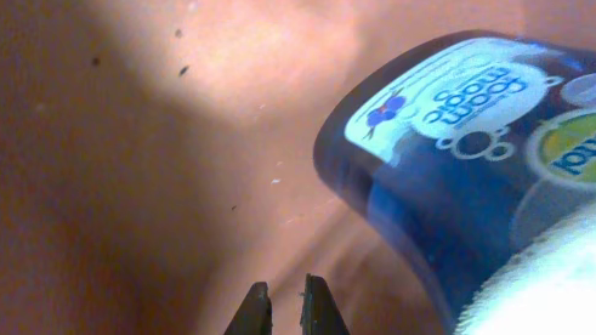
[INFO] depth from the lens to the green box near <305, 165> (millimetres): Not visible
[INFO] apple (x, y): Not in frame
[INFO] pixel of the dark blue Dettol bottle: <482, 172>
